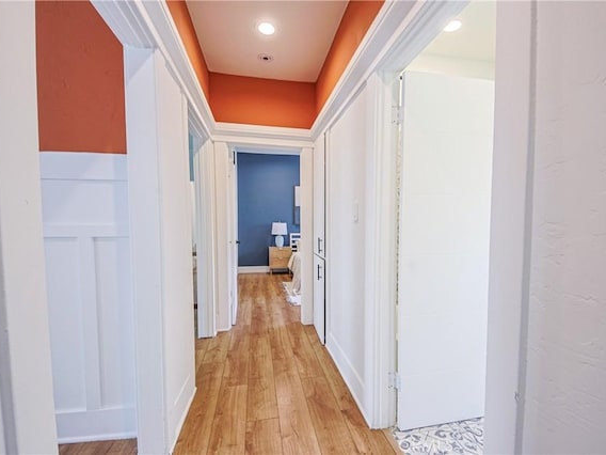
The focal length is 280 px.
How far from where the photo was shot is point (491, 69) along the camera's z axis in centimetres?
195

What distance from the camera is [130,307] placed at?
5.20 feet

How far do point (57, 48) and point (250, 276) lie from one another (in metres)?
4.69

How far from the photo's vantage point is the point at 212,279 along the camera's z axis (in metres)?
2.88

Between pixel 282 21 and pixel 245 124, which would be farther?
pixel 245 124

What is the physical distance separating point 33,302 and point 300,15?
2.33 meters

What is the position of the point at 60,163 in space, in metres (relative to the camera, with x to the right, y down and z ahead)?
(-1.27, -0.33, 1.49)

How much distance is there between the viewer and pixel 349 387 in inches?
79.3

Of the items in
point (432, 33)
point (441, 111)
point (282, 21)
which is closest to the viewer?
point (432, 33)

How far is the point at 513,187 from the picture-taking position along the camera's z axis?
665 mm

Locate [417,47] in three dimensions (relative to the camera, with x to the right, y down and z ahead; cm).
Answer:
(53, -83, 129)

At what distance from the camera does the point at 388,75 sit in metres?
1.52

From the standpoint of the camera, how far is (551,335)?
23.3 inches

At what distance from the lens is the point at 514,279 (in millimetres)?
667

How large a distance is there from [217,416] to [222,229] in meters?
1.70

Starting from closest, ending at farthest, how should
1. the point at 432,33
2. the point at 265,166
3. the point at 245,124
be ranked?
the point at 432,33 < the point at 245,124 < the point at 265,166

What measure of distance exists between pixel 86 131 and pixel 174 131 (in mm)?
429

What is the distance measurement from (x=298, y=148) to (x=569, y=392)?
2.90 meters

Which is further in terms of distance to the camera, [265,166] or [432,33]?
[265,166]

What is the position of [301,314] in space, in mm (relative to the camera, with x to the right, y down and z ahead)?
(-14, 1022, 3300)

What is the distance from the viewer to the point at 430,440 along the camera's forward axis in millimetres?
1547

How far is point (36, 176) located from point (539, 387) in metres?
1.09

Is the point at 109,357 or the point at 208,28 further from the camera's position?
the point at 208,28
